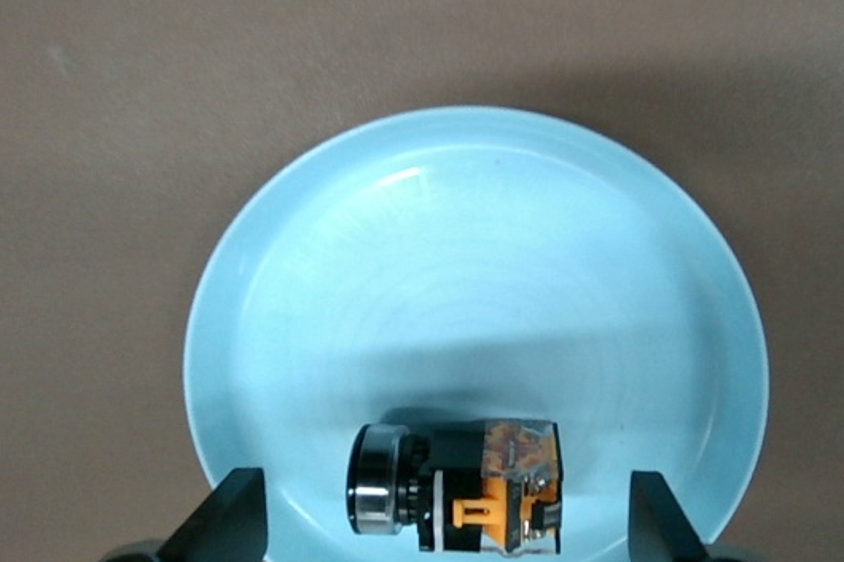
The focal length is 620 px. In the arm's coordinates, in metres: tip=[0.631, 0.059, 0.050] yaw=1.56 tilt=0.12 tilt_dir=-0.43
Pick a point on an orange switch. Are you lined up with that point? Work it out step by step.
Orange switch: pixel (457, 491)
Where the gripper would land: (456, 458)
Offset right in the image ≈ 0.001 m
Offset up in the image ≈ -0.007 m
Image right, in the arm's axes = (cos(yaw), sin(yaw)) = (cos(1.56), sin(1.56)) = (0.011, 1.000)
Image up, in the arm's axes = (-sin(yaw), cos(yaw)) = (-1.000, 0.011)
Move = offset right * image right + offset up * image up = 0.001 * (0.011, 1.000) + (-0.007) * (-1.000, 0.011) = (0.007, 0.001) m
Goal = tip + move = (0.631, 0.059) + (0.007, 0.001) = (0.638, 0.060) m
Length of the move = sqrt(0.007^2 + 0.001^2) = 0.007 m
Lined up (within 0.02 m)? 0.007 < 0.02, so yes
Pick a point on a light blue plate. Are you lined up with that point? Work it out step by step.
Light blue plate: pixel (467, 249)
Where the gripper would land: (456, 458)
Offset right in the image ≈ 0.003 m
Offset up in the image ≈ 0.062 m
Image right, in the arm's axes = (cos(yaw), sin(yaw)) = (cos(1.56), sin(1.56)) = (0.011, 1.000)
Image up, in the arm's axes = (-sin(yaw), cos(yaw)) = (-1.000, 0.011)
Move = offset right * image right + offset up * image up = 0.003 * (0.011, 1.000) + 0.062 * (-1.000, 0.011) = (-0.062, 0.004) m
Goal = tip + move = (0.631, 0.059) + (-0.062, 0.004) = (0.569, 0.063) m
Length of the move = sqrt((-0.062)^2 + 0.004^2) = 0.062 m
Lined up (within 0.02 m)? 0.062 >= 0.02, so no
